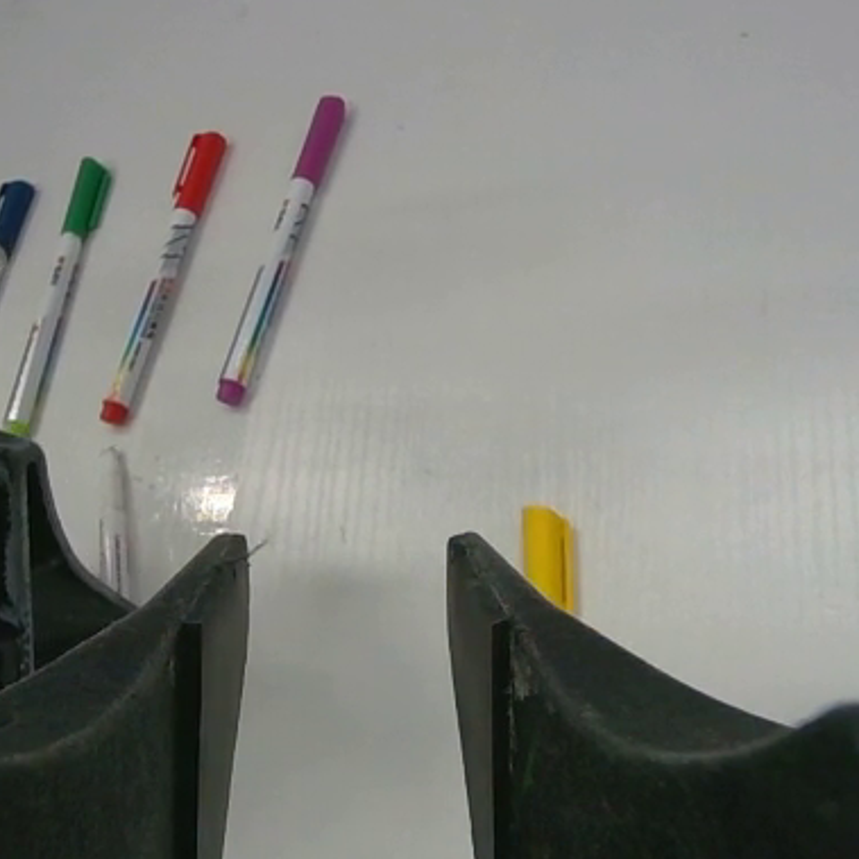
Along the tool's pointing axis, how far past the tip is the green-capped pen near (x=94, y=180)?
approximately 28 centimetres
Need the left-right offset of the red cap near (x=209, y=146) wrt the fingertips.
left: 6 centimetres
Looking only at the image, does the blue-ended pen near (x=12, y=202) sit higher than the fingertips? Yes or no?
yes
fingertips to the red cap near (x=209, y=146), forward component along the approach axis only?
approximately 27 centimetres
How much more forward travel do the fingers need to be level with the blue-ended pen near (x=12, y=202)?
approximately 29 centimetres
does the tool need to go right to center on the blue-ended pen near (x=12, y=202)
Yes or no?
no
